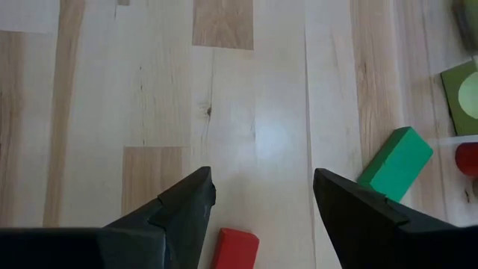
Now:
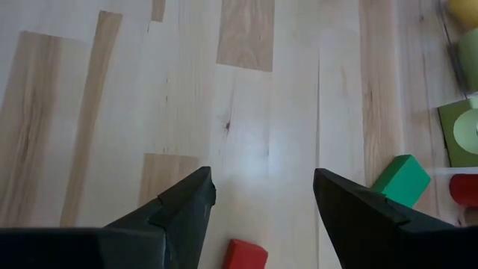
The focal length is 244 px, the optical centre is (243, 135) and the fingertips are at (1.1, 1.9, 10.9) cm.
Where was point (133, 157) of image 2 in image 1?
[112, 152]
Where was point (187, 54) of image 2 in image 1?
[159, 38]
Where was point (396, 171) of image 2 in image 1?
[394, 146]
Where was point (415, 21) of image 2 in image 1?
out of view
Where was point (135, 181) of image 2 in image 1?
[117, 177]
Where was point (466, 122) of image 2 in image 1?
[472, 86]
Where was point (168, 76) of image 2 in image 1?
[141, 64]
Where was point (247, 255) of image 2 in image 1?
[237, 244]
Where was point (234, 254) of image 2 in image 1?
[224, 244]
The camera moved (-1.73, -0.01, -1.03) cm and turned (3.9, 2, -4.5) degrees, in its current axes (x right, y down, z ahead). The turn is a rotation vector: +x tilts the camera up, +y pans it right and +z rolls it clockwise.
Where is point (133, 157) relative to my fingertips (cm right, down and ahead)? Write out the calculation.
Same point in image 1: (112, 152)
Lens distortion: small
With the camera's turn undone = (112, 152) rotated by (-3.9, -2, 4.5) degrees = (98, 158)
Disparity in x = 98 - 133 = -35 px
Pixels from centre = 98 - 243 = -145 px
Depth = (focal length * move right - pixels from centre * move ahead) / disparity = (244 * (-1.73) - (-145) * (-1.03)) / (-35) = (-422.12 - 149.35) / (-35) = -571.47 / (-35) = 16.3 cm
Right of the camera = (x - centre x) * depth / focal length = (133 - 243) * 16.3 / 244 = -7.3 cm
Down from the camera = (y - centre y) * depth / focal length = (157 - 135) * 16.3 / 244 = 1.5 cm
Offset = (right, down, depth) - fingertips = (-7.3, 1.5, 16.3) - (1.1, 1.9, 10.9) = (-8.4, -0.4, 5.4) cm
Between the fingers? no
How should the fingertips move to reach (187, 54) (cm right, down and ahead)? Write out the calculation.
Same point in image 1: (159, 38)
Lens distortion: small
With the camera's turn undone = (159, 38) rotated by (-3.9, -2, 4.5) degrees = (159, 49)
Disparity in x = 159 - 187 = -28 px
Pixels from centre = 159 - 243 = -84 px
Depth = (focal length * move right - pixels from centre * move ahead) / disparity = (244 * (-1.73) - (-84) * (-1.03)) / (-28) = (-422.12 - 86.52) / (-28) = -508.64 / (-28) = 18.2 cm
Right of the camera = (x - centre x) * depth / focal length = (187 - 243) * 18.2 / 244 = -4.2 cm
Down from the camera = (y - centre y) * depth / focal length = (54 - 135) * 18.2 / 244 = -6.0 cm
Offset = (right, down, depth) - fingertips = (-4.2, -6.0, 18.2) - (1.1, 1.9, 10.9) = (-5.3, -7.9, 7.3) cm
Between the fingers? no
